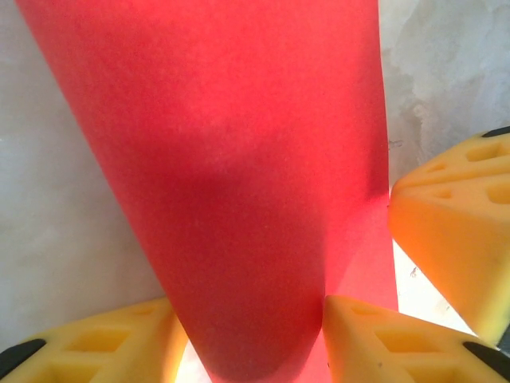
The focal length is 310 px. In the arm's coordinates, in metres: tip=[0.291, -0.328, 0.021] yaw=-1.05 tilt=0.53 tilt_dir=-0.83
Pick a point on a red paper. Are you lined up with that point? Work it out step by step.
Red paper: at (231, 116)
Spot straight below the gripper: (252, 308)
Error right in the picture: about -0.007 m
Error up in the picture: about 0.057 m
Picture right, in the arm's axes = (cos(yaw), sin(yaw)) = (cos(-1.05), sin(-1.05)) = (0.498, -0.867)
Picture up, in the arm's axes = (-sin(yaw), cos(yaw)) = (0.867, 0.498)
Move = error right * picture right + error up * picture up = -0.007 * (0.498, -0.867) + 0.057 * (0.867, 0.498) = (0.046, 0.034) m
Goal = tip + move = (0.291, -0.328) + (0.046, 0.034) = (0.337, -0.294) m
Distance to move = sqrt(0.046^2 + 0.034^2) = 0.057 m
Lined up (within 0.02 m)? 0.057 >= 0.02, so no
